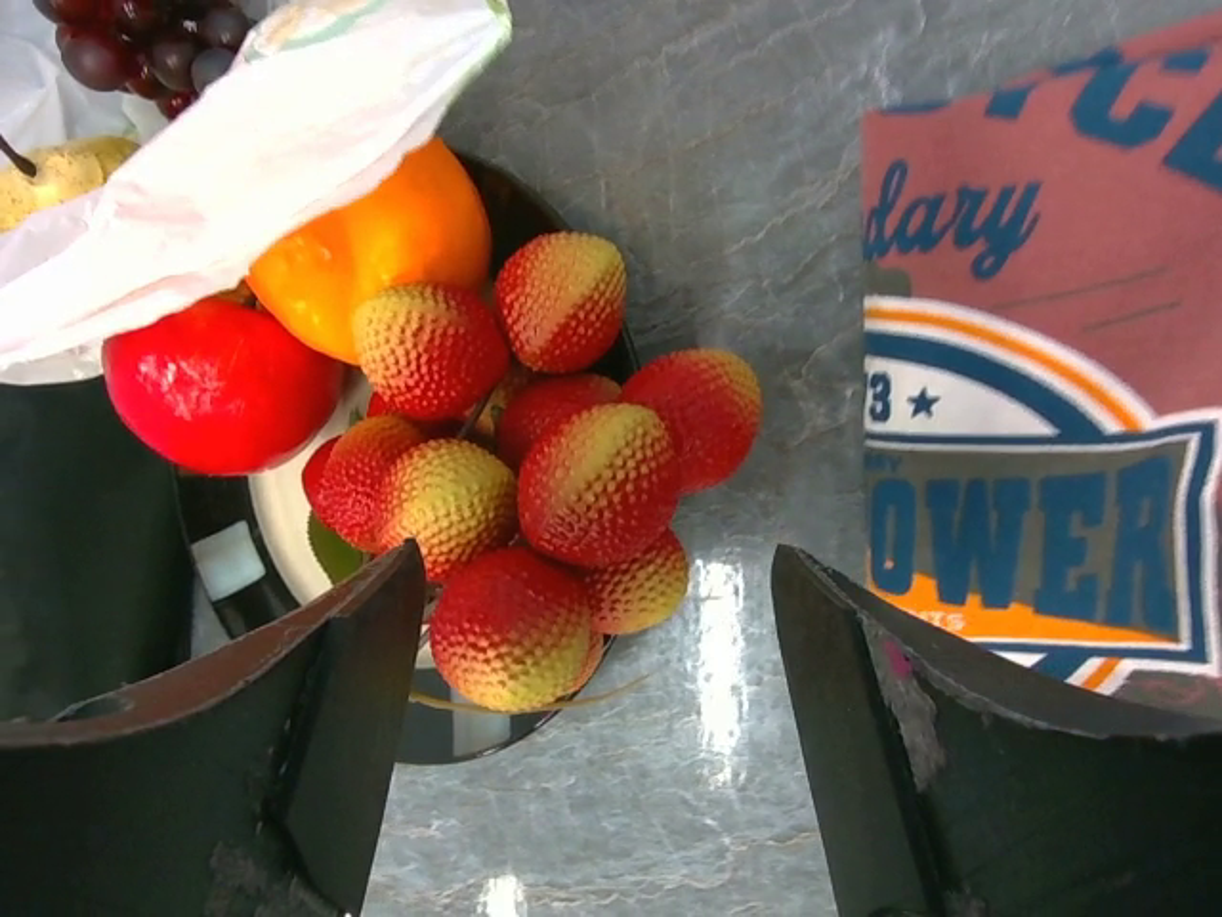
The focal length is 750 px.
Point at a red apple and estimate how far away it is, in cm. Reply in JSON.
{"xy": [222, 392], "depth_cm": 24.0}
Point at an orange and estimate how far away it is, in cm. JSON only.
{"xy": [417, 228], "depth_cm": 20.4}
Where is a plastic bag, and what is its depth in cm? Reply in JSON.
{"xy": [337, 86], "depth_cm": 15.6}
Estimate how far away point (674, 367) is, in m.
0.19
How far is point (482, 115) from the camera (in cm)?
27.0
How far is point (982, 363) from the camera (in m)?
0.18
